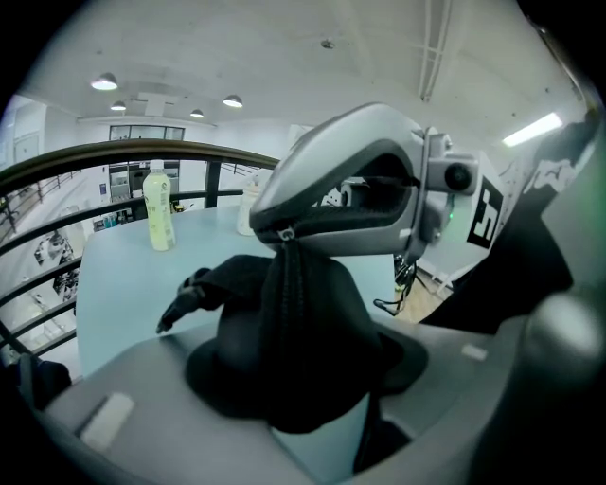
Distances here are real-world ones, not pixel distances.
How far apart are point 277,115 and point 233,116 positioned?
2.205 m

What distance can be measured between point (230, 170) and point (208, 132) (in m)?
2.343

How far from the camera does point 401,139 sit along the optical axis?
2.69 inches

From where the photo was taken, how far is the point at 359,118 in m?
0.062

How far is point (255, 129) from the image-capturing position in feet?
13.086

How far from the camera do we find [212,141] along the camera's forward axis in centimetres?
479.3

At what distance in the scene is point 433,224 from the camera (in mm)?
85

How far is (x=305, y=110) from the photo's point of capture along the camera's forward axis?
2.954m

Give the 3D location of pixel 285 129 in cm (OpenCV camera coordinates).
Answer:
(-67.5, -340.7, 361.1)

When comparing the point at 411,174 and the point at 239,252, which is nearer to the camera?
the point at 411,174

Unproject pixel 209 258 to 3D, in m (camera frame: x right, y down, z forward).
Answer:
(-0.248, 0.040, 0.318)

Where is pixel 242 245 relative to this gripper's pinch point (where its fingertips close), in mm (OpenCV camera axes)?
(-206, -43, 304)

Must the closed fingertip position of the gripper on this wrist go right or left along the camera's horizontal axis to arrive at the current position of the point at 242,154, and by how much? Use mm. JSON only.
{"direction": "left", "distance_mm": 333}

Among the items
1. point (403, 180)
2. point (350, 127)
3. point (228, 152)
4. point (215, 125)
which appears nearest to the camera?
point (350, 127)

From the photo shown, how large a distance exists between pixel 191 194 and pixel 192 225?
0.907ft

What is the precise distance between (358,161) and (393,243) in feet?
0.210

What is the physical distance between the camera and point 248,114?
3749mm

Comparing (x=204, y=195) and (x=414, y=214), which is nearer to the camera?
(x=414, y=214)

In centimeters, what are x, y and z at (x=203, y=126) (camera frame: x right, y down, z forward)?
(-446.8, -495.6, 425.7)

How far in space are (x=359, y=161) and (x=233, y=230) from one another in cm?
49.2

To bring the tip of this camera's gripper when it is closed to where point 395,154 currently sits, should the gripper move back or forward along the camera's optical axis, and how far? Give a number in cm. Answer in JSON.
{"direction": "back", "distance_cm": 3.8}

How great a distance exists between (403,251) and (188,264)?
0.399 metres

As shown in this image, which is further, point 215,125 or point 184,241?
point 215,125

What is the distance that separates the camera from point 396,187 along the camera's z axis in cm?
9.2

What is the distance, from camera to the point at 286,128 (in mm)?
3584

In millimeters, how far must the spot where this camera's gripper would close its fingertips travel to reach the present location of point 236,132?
6569

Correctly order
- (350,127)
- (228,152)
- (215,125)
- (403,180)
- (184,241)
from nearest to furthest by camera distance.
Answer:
(350,127)
(403,180)
(184,241)
(228,152)
(215,125)
